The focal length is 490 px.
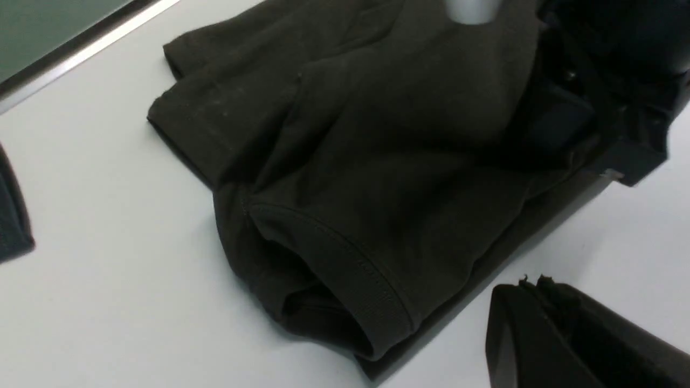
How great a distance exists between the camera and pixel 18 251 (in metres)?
0.29

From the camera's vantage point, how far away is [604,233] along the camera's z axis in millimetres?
299

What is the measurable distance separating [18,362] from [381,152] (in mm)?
239

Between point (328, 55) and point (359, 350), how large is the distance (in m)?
0.19

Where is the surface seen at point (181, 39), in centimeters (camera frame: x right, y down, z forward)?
(-11.8, -11.5, 35.0)

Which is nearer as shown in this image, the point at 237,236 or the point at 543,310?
the point at 543,310

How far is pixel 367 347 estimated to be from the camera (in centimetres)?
27.0

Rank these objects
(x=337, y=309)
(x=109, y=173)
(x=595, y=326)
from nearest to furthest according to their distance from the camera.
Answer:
(x=595, y=326) < (x=337, y=309) < (x=109, y=173)

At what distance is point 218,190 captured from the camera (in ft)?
1.00

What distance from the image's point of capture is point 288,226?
0.891ft

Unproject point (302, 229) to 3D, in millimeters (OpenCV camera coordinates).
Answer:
(-24, 17, 268)

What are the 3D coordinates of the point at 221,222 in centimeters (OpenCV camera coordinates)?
(-7.6, 1.4, 29.7)

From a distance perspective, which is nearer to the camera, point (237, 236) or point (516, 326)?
point (516, 326)

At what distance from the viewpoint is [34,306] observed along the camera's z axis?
28.6 cm

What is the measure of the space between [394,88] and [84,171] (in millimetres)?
206

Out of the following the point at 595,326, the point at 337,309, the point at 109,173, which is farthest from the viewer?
the point at 109,173

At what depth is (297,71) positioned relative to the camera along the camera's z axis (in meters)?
0.34

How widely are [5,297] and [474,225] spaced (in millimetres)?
279

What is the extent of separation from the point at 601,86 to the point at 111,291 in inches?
10.84

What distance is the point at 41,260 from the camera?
0.30m

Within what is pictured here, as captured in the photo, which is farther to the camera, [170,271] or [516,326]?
[170,271]

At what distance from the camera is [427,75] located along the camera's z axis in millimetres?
301

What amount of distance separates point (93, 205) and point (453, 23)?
10.10 inches
